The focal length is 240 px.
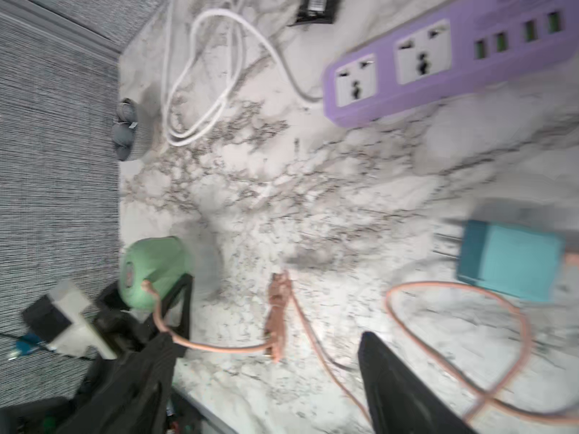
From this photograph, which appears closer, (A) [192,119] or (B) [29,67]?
(A) [192,119]

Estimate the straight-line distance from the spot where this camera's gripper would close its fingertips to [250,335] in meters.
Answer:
0.274

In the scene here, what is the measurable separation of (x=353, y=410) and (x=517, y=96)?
0.950 ft

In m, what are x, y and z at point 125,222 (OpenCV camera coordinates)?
(-0.455, 0.013, 0.633)

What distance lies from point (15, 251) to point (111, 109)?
0.414 m

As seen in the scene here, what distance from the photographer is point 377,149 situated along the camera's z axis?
24.4 cm

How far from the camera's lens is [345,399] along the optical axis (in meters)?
0.262

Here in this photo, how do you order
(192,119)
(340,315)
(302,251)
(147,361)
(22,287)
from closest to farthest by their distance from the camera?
(147,361) → (340,315) → (302,251) → (192,119) → (22,287)

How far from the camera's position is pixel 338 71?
9.25 inches

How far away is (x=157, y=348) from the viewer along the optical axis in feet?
0.262

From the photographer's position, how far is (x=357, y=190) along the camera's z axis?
0.256 metres

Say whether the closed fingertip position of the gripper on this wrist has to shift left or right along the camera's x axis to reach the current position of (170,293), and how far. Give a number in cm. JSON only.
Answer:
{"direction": "left", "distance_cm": 13.6}

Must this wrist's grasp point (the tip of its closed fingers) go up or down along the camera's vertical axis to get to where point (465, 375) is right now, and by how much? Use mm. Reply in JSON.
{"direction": "down", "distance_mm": 67}

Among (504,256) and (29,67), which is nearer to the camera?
(504,256)

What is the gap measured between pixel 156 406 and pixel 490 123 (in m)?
0.259

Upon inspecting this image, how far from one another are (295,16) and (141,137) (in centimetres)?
36.9

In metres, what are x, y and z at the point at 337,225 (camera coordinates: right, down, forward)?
(0.051, 0.008, 0.269)

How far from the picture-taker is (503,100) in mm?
191

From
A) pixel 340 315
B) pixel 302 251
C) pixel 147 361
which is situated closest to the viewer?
pixel 147 361

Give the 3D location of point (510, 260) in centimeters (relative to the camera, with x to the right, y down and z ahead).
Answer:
(14.1, 2.6, 17.0)

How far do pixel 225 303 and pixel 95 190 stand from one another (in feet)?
1.751

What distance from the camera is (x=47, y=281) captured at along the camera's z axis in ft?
1.756

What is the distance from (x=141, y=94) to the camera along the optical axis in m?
0.582

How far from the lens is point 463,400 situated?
20.7cm

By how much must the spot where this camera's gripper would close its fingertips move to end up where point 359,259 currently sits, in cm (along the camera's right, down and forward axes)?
(7.8, -0.8, 15.8)

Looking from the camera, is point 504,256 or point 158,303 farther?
point 158,303

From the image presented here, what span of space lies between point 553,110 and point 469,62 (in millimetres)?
61
